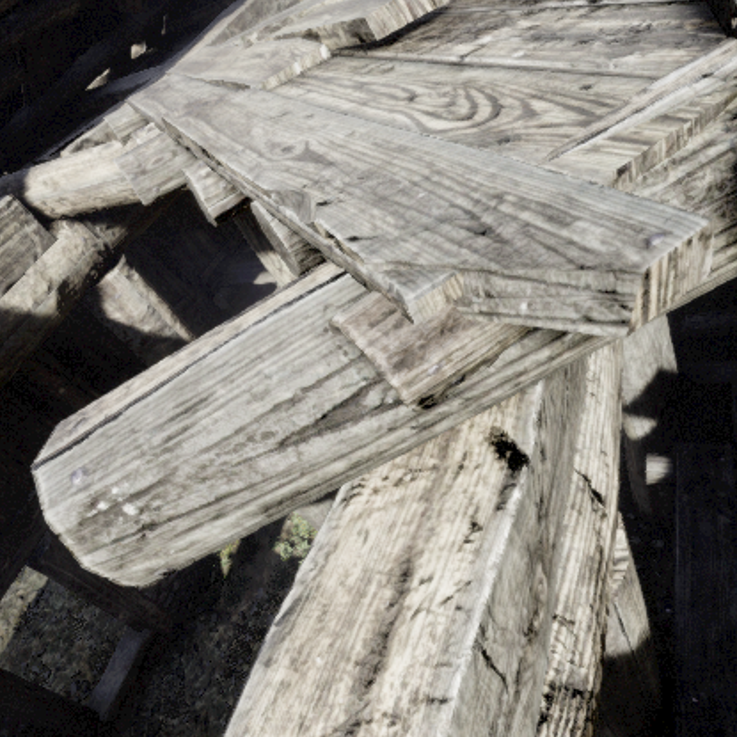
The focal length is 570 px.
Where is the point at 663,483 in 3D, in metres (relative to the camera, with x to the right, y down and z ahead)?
(2.26, 0.88, 4.13)

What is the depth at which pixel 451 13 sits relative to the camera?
7.70 ft

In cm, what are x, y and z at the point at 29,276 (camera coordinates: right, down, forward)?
(-245, -66, 443)

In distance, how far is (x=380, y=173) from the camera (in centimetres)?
130

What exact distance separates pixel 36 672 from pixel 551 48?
40.1 feet

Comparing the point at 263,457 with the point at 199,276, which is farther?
the point at 199,276

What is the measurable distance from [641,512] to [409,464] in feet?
18.1

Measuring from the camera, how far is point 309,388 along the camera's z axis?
1107 millimetres

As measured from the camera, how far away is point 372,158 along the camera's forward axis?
1388mm

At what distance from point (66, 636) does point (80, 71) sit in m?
9.15

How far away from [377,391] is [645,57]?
0.99m

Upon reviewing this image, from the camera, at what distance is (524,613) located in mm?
1075

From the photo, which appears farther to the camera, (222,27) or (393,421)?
(222,27)

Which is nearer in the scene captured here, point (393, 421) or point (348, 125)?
point (393, 421)

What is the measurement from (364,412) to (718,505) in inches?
144

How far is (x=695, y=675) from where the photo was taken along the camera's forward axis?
311cm

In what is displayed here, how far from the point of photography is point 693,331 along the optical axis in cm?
500

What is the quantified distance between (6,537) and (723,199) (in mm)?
7727

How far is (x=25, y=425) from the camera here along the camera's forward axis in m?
6.96

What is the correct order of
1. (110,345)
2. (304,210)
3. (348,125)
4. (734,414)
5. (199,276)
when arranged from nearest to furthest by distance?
1. (304,210)
2. (348,125)
3. (734,414)
4. (110,345)
5. (199,276)

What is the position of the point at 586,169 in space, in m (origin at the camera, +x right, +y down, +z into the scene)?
(0.40, -0.36, 1.01)

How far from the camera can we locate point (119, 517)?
3.81ft

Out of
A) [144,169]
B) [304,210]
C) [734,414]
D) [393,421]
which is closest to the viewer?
[393,421]
